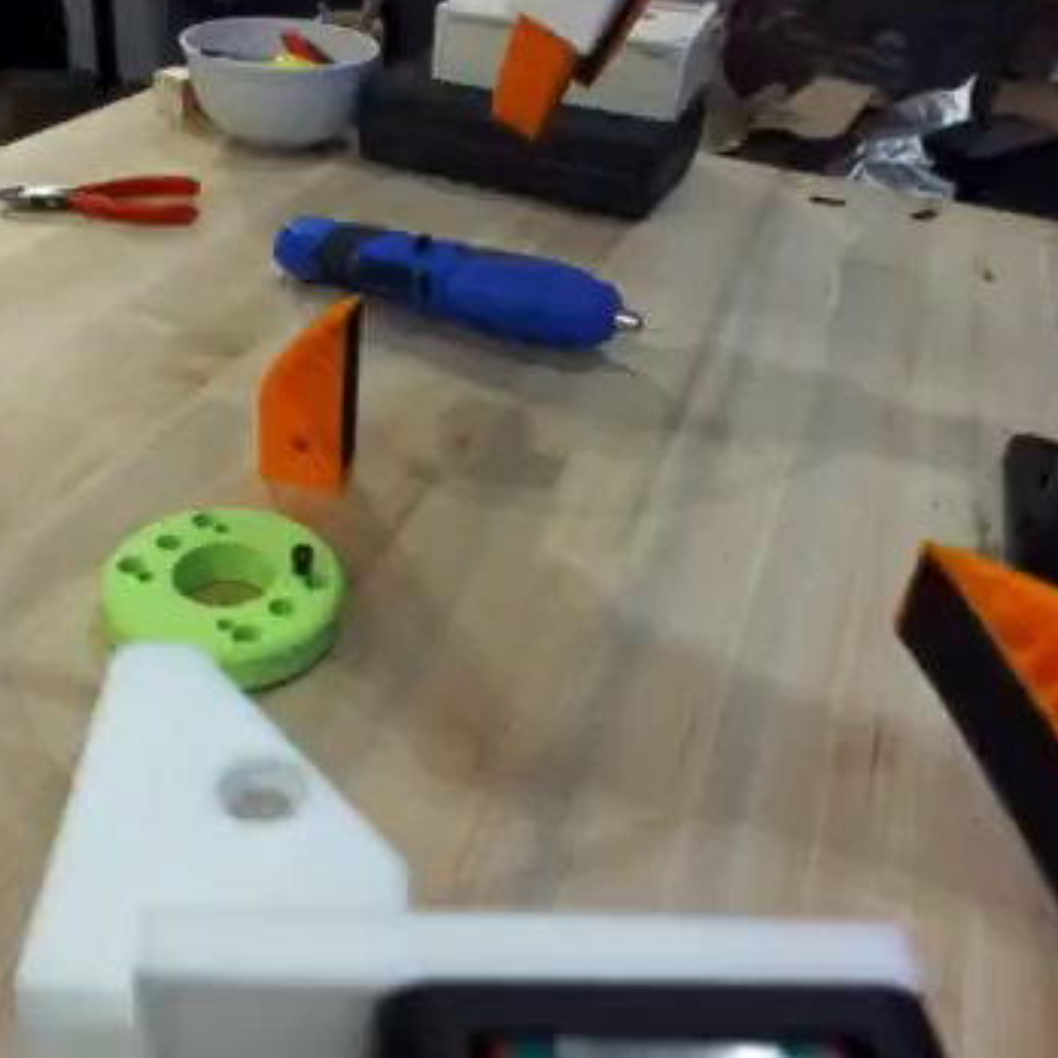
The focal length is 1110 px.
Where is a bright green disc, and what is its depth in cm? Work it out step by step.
Pixel: (220, 576)
Edge pixels: (115, 551), (336, 628)
Size in the image = sqrt((336 - 115)^2 + (628 - 551)^2) = 234 px
Physical size ≈ 8.9 cm
Depth = focal length * physical size / size in the image = 1110 * 8.9 / 234 = 42.2 cm
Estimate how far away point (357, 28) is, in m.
0.92
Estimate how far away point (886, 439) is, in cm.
56.7
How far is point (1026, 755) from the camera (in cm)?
16.6
